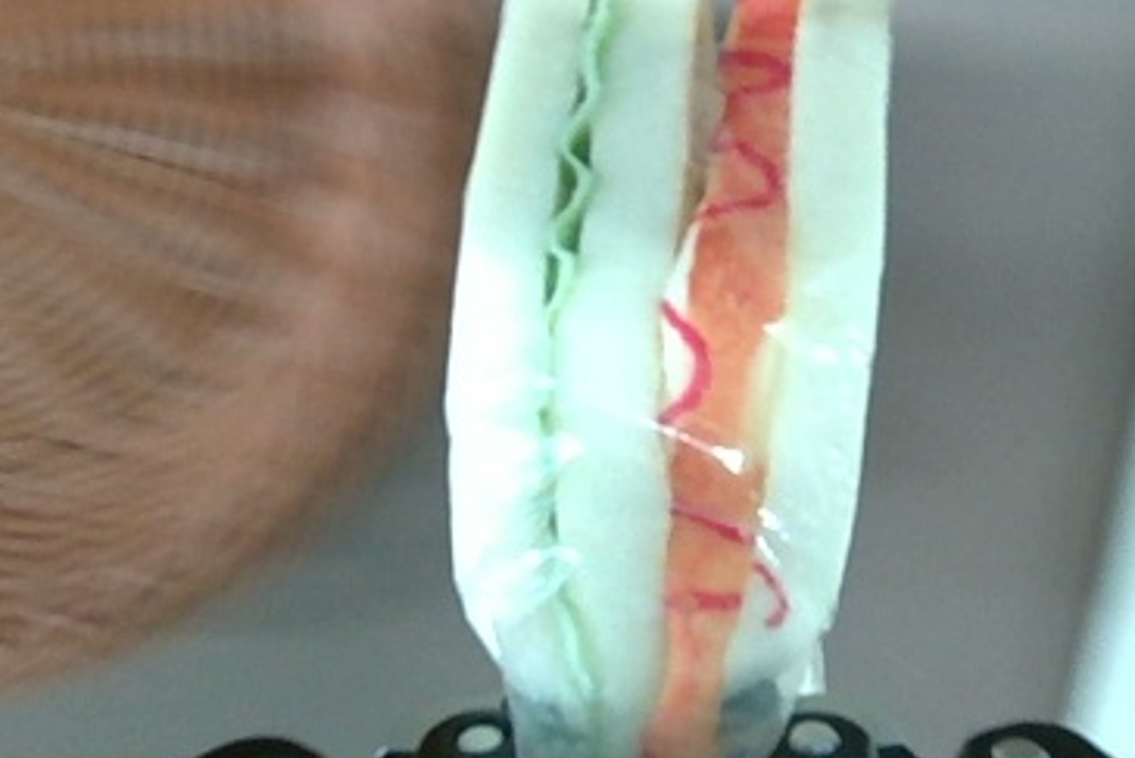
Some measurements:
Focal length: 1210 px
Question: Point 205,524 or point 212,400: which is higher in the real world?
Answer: Point 205,524.

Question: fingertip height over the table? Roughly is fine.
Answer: About 14 centimetres.

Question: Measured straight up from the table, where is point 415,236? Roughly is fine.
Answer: About 5 centimetres.

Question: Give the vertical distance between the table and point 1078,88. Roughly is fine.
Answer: About 0 centimetres.

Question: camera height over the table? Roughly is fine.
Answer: About 28 centimetres.

